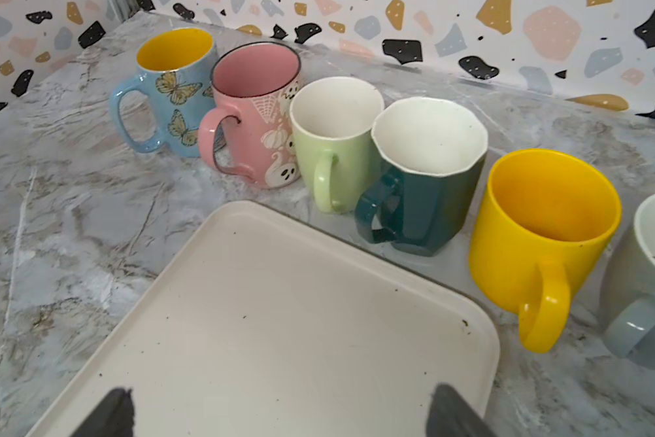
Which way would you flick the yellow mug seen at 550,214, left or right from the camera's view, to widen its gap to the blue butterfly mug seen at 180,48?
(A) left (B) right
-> (B)
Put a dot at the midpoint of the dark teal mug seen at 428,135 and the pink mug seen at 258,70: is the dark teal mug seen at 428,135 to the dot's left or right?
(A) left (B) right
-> (B)
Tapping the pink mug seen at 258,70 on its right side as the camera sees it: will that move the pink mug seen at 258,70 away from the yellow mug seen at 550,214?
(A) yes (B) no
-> (A)
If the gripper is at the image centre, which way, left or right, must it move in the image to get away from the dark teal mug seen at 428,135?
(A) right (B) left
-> (B)
